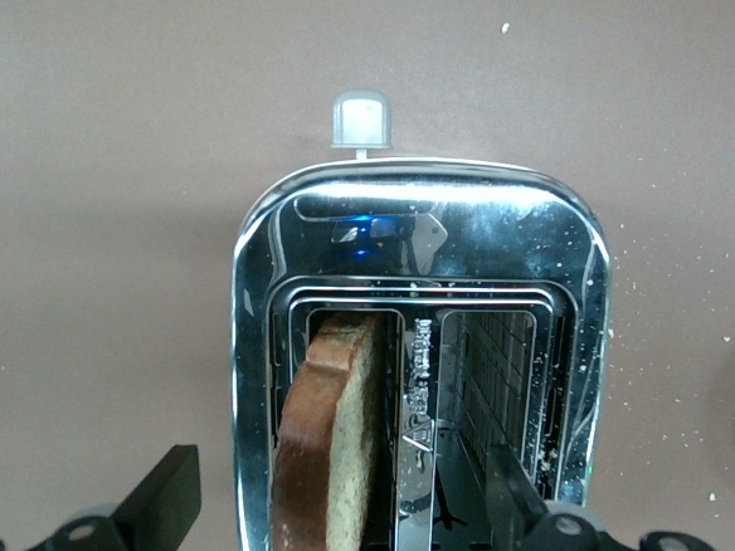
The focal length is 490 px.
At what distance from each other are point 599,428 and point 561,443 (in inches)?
9.52

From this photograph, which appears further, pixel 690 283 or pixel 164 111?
pixel 690 283

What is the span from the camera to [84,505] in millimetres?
406

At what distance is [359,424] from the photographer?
0.192m

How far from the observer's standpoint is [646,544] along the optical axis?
9.6cm

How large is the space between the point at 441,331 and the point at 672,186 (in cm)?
28.0

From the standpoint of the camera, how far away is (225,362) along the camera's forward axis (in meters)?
0.381

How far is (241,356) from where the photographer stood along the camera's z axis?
19.0 cm

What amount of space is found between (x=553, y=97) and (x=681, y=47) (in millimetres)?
98

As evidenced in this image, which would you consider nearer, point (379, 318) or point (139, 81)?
point (379, 318)

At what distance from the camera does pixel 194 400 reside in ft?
1.272

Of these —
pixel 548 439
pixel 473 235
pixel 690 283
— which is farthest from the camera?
pixel 690 283

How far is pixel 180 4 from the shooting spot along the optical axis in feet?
1.066

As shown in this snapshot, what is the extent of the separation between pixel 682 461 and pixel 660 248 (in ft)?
0.626

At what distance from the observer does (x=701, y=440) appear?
40.9 centimetres

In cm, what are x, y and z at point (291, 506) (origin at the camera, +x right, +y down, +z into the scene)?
(-2.3, 7.1, 15.1)

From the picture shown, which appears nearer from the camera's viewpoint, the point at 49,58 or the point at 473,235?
the point at 473,235

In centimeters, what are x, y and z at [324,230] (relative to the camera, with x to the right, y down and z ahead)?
(-1.6, -1.6, 17.8)

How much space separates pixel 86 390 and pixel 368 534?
27.4 cm

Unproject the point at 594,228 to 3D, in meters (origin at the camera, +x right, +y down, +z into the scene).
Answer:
(0.086, -0.018, 0.181)

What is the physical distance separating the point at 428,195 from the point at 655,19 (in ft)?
0.932

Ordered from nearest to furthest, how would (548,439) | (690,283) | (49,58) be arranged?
(548,439) < (49,58) < (690,283)

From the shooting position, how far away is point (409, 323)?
188 millimetres
